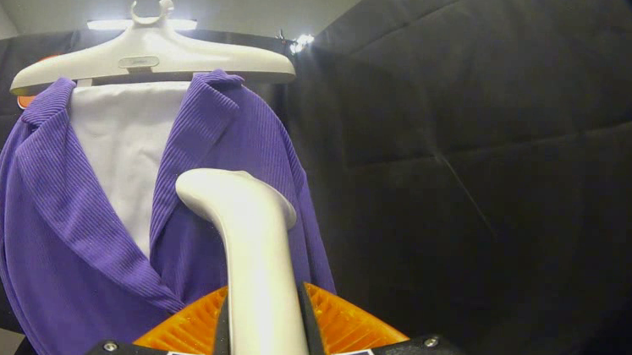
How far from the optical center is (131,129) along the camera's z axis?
8.74 inches

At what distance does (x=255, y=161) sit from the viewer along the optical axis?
266 millimetres

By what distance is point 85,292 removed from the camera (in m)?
0.165

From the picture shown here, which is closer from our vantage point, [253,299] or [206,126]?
[253,299]

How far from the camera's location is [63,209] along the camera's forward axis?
0.515 ft

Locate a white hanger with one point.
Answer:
(152, 57)

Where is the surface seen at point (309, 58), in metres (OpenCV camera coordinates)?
(-0.011, -0.539, 1.012)

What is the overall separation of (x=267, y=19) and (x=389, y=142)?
2712 millimetres

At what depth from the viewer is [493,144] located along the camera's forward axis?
0.455 meters

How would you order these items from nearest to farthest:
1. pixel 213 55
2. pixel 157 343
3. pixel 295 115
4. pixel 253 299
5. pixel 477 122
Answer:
pixel 157 343 < pixel 253 299 < pixel 213 55 < pixel 477 122 < pixel 295 115

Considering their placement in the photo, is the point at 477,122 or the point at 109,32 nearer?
the point at 477,122

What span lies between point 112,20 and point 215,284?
312.8 centimetres

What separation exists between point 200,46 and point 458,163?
1.723 feet

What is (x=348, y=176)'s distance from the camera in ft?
2.690

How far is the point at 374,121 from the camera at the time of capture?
732 millimetres

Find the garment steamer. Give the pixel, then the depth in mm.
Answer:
(252, 248), 126 mm

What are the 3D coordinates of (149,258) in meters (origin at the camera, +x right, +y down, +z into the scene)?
(-0.141, 0.084, 0.200)

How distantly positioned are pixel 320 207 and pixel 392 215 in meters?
0.308

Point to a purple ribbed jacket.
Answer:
[74,248]

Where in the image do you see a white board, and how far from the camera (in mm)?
(125,146), 217 mm

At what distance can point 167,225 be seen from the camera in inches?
8.33
